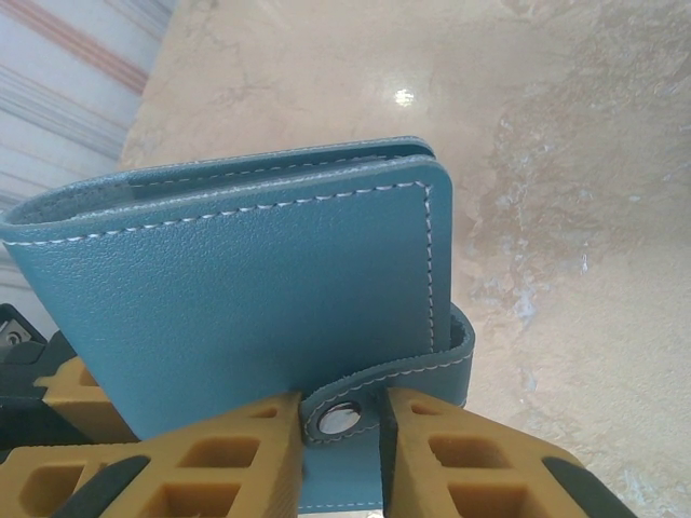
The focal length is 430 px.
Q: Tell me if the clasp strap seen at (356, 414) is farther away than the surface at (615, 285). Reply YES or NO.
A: NO.
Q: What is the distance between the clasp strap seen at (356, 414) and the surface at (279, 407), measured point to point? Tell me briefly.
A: Roughly 1.8 cm.
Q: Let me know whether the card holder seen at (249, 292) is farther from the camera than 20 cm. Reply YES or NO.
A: NO.
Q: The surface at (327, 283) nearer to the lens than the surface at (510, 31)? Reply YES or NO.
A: YES.
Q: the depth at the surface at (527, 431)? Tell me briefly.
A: About 25.0 cm.
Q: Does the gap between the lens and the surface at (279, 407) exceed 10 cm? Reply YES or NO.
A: NO.
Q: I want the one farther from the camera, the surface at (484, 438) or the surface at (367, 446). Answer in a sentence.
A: The surface at (367, 446) sits farther back.
